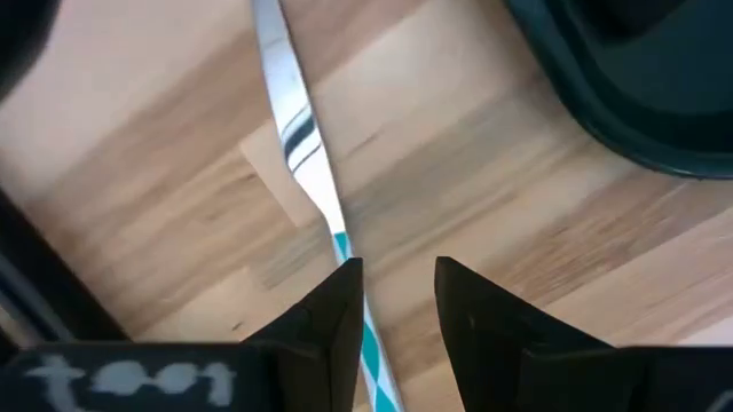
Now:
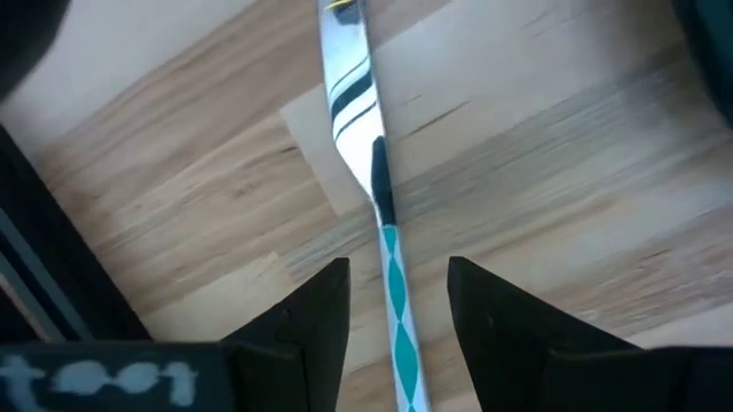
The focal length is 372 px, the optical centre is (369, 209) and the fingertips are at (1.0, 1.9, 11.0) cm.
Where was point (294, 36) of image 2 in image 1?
[245, 83]
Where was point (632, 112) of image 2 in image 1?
[524, 118]
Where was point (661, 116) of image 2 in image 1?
[544, 120]
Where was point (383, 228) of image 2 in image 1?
[335, 235]
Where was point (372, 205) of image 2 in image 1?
[324, 216]
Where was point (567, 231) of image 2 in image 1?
[487, 220]
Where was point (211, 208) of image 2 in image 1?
[187, 233]
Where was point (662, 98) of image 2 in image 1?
[541, 108]
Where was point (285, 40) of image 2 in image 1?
[237, 87]
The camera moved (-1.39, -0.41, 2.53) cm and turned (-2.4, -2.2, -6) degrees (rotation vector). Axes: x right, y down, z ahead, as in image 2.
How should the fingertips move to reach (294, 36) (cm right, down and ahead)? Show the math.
In image 1: (245, 83)
Lens distortion: small
Without the rotation = (245, 83) rotated by (2.4, 2.2, 6) degrees = (273, 55)
Parallax in x = 273 - 294 = -21 px
Pixels from centre = 273 - 369 = -96 px
Depth = (focal length * move right - pixels from centre * move ahead) / parallax = (372 * (-1.39) - (-96) * 2.53) / (-21) = (-517.08 - (-242.88)) / (-21) = -274.2 / (-21) = 13.1 cm
Right of the camera = (x - centre x) * depth / focal length = (294 - 369) * 13.1 / 372 = -2.6 cm
Down from the camera = (y - centre y) * depth / focal length = (36 - 209) * 13.1 / 372 = -6.1 cm
Offset = (right, down, depth) - fingertips = (-2.6, -6.1, 13.1) - (1.0, 1.9, 11.0) = (-3.6, -8.0, 2.1) cm
Would closing now pinch that exact spot? no
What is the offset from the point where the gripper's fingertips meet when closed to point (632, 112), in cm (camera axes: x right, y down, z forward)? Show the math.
In image 1: (524, 118)
Lens distortion: small
Without the rotation = (524, 118) rotated by (2.4, 2.2, 6) degrees = (553, 118)
Parallax in x = 553 - 632 = -79 px
Pixels from centre = 553 - 369 = 184 px
Depth = (focal length * move right - pixels from centre * move ahead) / parallax = (372 * (-1.39) - 184 * 2.53) / (-79) = (-517.08 - 465.52) / (-79) = -982.6 / (-79) = 12.4 cm
Right of the camera = (x - centre x) * depth / focal length = (632 - 369) * 12.4 / 372 = 8.8 cm
Down from the camera = (y - centre y) * depth / focal length = (112 - 209) * 12.4 / 372 = -3.2 cm
Offset = (right, down, depth) - fingertips = (8.8, -3.2, 12.4) - (1.0, 1.9, 11.0) = (7.8, -5.1, 1.4) cm
Would closing now pinch that exact spot? no
